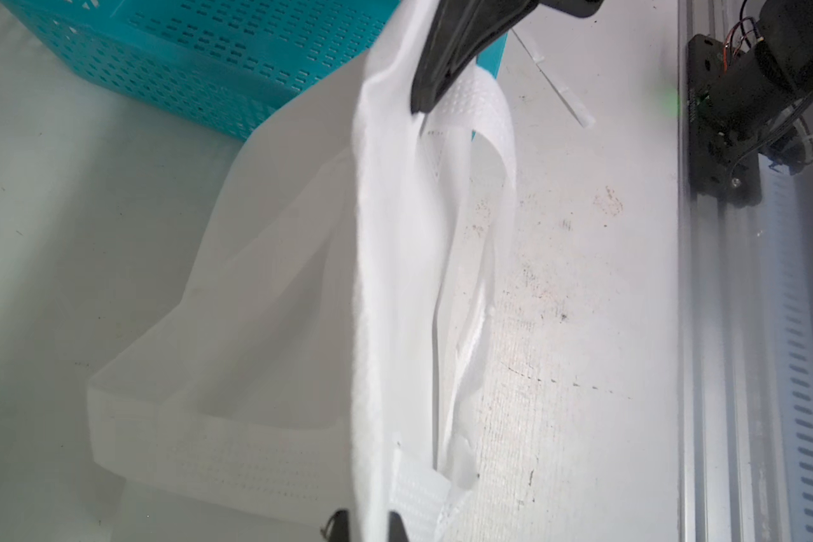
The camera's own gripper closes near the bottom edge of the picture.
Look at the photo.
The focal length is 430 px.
Moving straight along its axis, the tool tip reaches the level of the turquoise perforated basket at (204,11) after 395 millimeters.
The vertical component of the turquoise perforated basket's offset from the gripper axis, in the wrist image, is 123 millimeters up.
From the hand's current position, the turquoise perforated basket is to the left.
